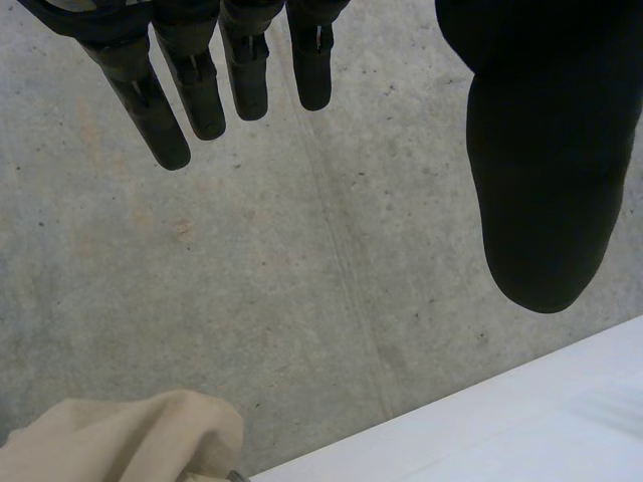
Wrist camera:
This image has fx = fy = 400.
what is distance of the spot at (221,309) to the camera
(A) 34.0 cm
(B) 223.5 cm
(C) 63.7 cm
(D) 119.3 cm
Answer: C
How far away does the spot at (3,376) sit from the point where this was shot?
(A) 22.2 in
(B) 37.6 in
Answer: A
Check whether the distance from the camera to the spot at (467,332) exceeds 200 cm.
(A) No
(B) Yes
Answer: A
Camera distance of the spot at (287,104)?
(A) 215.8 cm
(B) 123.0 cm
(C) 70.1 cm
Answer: C
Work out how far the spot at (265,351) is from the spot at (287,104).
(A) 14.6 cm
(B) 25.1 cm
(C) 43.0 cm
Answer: C
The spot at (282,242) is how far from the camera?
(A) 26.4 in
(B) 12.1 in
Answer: A
